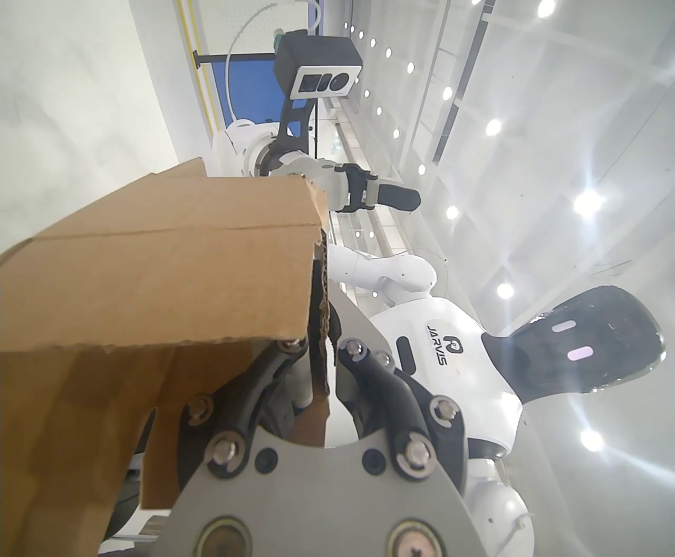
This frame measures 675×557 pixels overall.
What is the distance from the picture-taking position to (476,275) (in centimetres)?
440.2

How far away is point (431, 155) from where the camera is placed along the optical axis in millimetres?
5075

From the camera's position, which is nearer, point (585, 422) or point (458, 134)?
point (585, 422)

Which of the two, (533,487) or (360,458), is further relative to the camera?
(533,487)

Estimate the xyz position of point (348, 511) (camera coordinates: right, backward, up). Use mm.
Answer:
(5, -49, -46)

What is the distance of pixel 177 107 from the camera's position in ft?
6.32

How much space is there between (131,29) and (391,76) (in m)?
6.95

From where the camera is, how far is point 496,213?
13.306ft

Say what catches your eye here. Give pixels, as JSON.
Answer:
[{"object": "carton", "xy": [157, 274]}]

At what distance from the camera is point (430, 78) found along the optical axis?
4.62 m

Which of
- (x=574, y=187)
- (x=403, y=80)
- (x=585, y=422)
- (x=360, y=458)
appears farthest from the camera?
(x=403, y=80)

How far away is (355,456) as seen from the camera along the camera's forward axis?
0.191ft

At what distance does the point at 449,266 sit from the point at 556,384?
4963 mm

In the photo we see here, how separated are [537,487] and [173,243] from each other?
5.18 m

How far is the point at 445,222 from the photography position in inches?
195.59

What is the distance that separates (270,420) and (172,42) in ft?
9.28

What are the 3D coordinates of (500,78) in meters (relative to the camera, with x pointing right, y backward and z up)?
(2.676, -3.519, 3.079)

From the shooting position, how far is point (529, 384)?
454 millimetres
